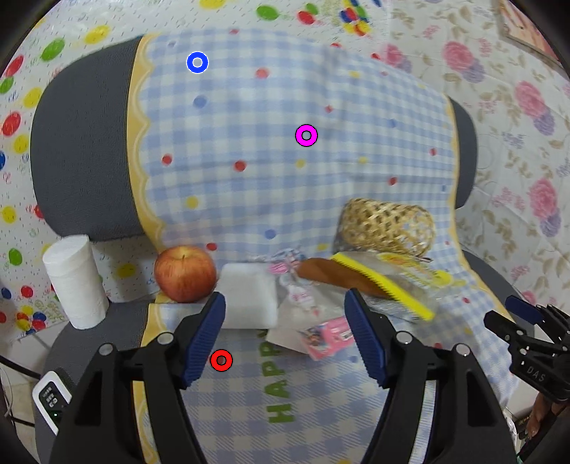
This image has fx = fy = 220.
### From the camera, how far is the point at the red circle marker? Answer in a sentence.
It's roughly 197 millimeters from the lens.

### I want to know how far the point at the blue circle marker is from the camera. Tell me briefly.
Depth: 176 millimeters.

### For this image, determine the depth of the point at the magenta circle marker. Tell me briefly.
240 millimeters or so.

